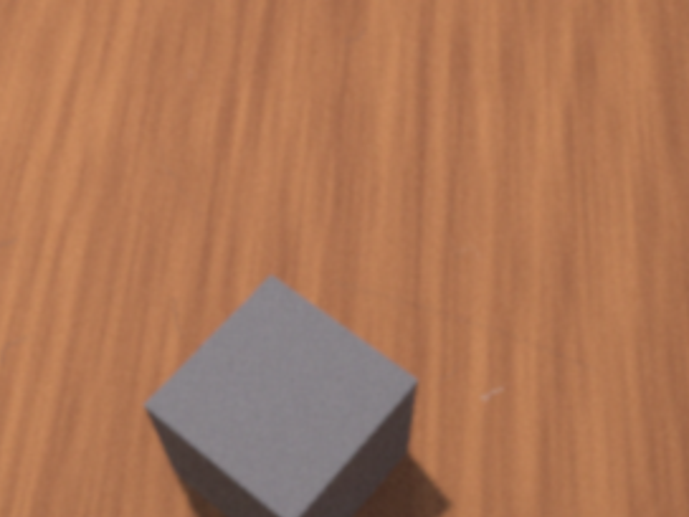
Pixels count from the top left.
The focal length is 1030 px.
Depth of the block at [284, 421] from the viewer?
A: 3.6 inches
B: 2.5 inches
C: 7.5 inches
D: 5.2 inches
-> D
Give the depth of point [355, 204] relative to the camera.
A: 4.1 inches
B: 7.2 inches
-> B
Could you estimate how far point [626, 429] is from the camera?
A: 6.3 inches
B: 2.0 inches
C: 3.6 inches
D: 1.1 inches
-> A
Please determine whether point [297, 21] is closer to the camera than point [366, 513].
A: Yes
B: No
-> B
At what distance from the camera does point [112, 356] appear?
A: 3.3 inches
B: 6.5 inches
-> B
